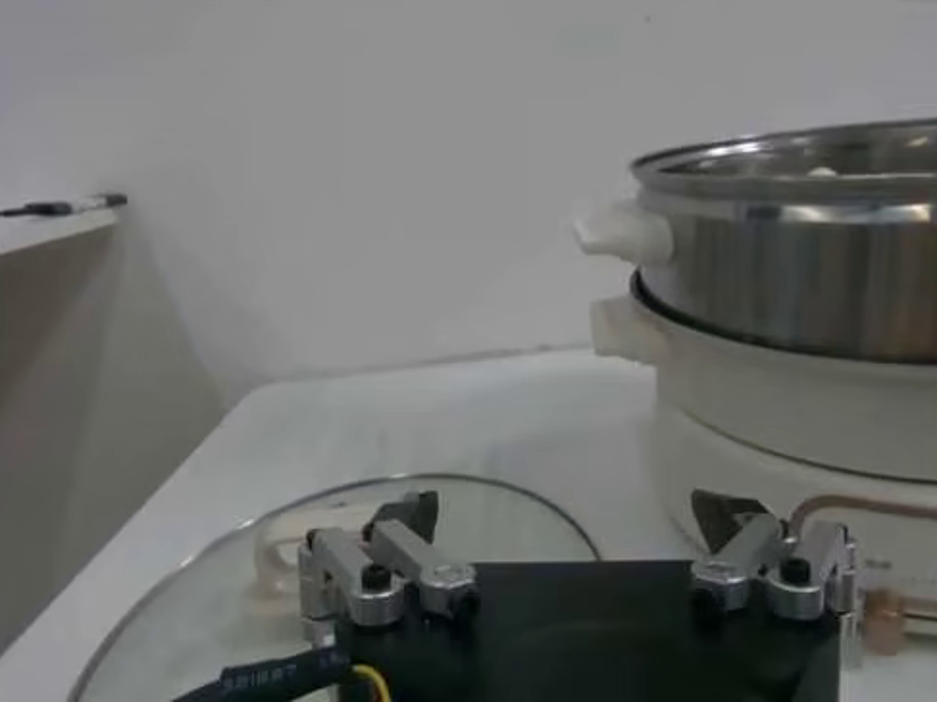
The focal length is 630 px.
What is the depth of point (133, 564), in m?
0.42
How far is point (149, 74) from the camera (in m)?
0.60
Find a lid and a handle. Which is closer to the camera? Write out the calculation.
Lid: pixel (212, 620), depth ~ 36.3 cm
Handle: pixel (618, 231), depth ~ 32.2 cm
Comparison: 32.2 < 36.3
Answer: handle
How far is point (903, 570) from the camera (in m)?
0.28
